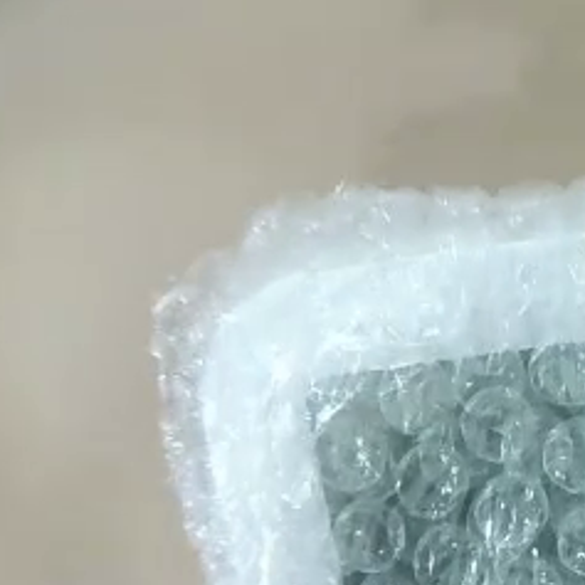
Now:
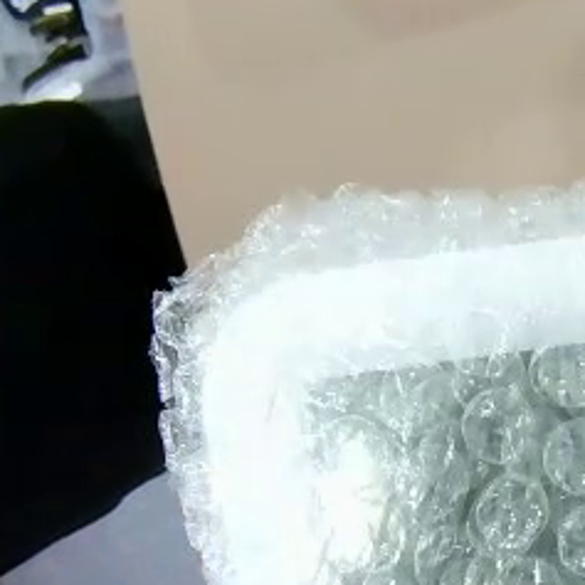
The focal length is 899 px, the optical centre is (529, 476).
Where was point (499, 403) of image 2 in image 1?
moved
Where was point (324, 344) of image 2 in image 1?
moved
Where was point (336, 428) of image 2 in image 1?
moved
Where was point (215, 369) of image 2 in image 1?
moved
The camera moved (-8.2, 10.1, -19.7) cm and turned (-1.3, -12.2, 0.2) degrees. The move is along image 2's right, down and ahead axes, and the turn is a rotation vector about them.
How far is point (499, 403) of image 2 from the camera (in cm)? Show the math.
In image 1: it moved, so can't triangulate
Depth ≈ 10.2 cm
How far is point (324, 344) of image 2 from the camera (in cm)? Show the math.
In image 1: it moved, so can't triangulate
Depth ≈ 10.2 cm
